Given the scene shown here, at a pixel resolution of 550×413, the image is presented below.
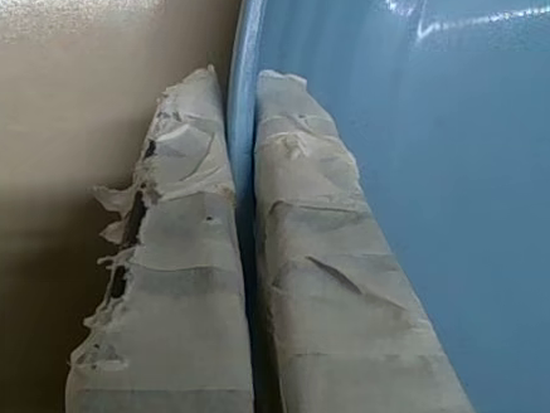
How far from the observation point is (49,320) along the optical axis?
128mm

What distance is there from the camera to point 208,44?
135 mm

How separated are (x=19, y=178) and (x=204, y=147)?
0.032m

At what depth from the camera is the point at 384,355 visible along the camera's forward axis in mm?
91

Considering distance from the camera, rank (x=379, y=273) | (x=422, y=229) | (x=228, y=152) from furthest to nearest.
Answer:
(x=422, y=229) → (x=228, y=152) → (x=379, y=273)

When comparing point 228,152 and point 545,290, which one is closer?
point 228,152

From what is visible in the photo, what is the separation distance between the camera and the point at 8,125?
4.80 inches

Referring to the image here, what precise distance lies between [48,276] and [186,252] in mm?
39

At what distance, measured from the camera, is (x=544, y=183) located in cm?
16.4

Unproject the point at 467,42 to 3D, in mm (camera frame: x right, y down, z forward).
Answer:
(35, -31, 155)

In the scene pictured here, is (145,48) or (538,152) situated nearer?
(145,48)

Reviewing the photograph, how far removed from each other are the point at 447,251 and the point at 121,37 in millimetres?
73

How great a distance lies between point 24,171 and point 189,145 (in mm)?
30

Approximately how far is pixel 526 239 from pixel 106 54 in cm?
8.9

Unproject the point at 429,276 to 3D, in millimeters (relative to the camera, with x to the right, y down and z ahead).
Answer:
(28, 13, 157)

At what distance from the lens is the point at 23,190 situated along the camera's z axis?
12.4cm

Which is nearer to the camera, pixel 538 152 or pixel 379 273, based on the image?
pixel 379 273

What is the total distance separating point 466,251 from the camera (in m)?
0.160

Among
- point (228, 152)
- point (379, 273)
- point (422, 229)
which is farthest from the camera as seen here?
point (422, 229)

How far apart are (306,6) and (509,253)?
0.206ft

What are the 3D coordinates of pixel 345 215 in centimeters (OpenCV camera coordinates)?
(0.8, 0.1, 10.5)

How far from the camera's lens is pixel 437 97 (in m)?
0.154

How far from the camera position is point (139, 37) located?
12.9 centimetres
